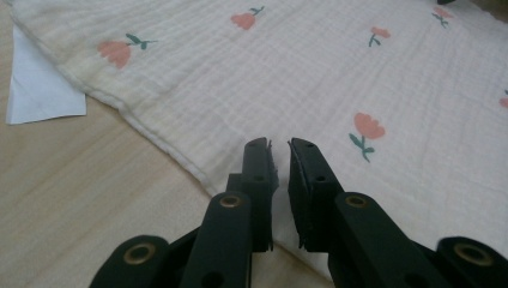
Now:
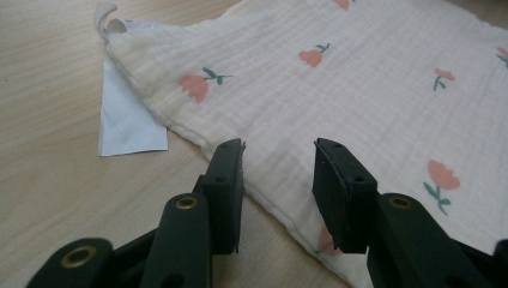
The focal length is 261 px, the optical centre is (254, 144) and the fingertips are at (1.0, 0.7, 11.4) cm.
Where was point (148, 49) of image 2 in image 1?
[60, 14]
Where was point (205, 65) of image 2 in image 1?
[128, 31]
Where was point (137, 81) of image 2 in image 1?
[46, 46]
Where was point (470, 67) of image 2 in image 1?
[406, 25]
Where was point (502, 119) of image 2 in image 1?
[432, 72]
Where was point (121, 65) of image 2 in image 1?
[27, 30]
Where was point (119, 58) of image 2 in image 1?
[23, 22]
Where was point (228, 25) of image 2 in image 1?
out of view
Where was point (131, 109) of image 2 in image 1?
[44, 76]
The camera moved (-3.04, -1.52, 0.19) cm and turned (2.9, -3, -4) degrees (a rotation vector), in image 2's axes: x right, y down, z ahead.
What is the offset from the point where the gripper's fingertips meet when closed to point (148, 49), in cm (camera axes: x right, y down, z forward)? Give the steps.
Same point in image 1: (60, 14)
Lens distortion: small
Without the rotation = (60, 14) rotated by (-2.9, 3, 4) degrees = (93, 22)
Disparity in x = 93 - 148 = -55 px
Pixels from centre = 93 - 254 = -161 px
Depth = (focal length * move right - pixels from centre * move ahead) / disparity = (261 * (-3.04) - (-161) * 0.19) / (-55) = (-793.44 - (-30.59)) / (-55) = -762.85 / (-55) = 13.9 cm
Right of the camera = (x - centre x) * depth / focal length = (148 - 254) * 13.9 / 261 = -5.6 cm
Down from the camera = (y - centre y) * depth / focal length = (49 - 144) * 13.9 / 261 = -5.1 cm
From the fingertips = (right, down, depth) - fingertips = (-5.6, -5.1, 13.9) - (1.0, 0.7, 11.4) = (-6.6, -5.8, 2.5) cm
If I closed now, would that point be between the fingertips? no
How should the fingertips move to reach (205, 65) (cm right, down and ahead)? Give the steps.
Same point in image 1: (128, 31)
Lens distortion: small
Without the rotation = (128, 31) rotated by (-2.9, 3, 4) degrees = (154, 41)
Disparity in x = 154 - 205 = -51 px
Pixels from centre = 154 - 254 = -100 px
Depth = (focal length * move right - pixels from centre * move ahead) / disparity = (261 * (-3.04) - (-100) * 0.19) / (-51) = (-793.44 - (-19)) / (-51) = -774.44 / (-51) = 15.2 cm
Right of the camera = (x - centre x) * depth / focal length = (205 - 254) * 15.2 / 261 = -2.9 cm
Down from the camera = (y - centre y) * depth / focal length = (65 - 144) * 15.2 / 261 = -4.6 cm
From the fingertips = (right, down, depth) - fingertips = (-2.9, -4.6, 15.2) - (1.0, 0.7, 11.4) = (-3.9, -5.3, 3.8) cm
If I closed now, would that point be between the fingertips? no
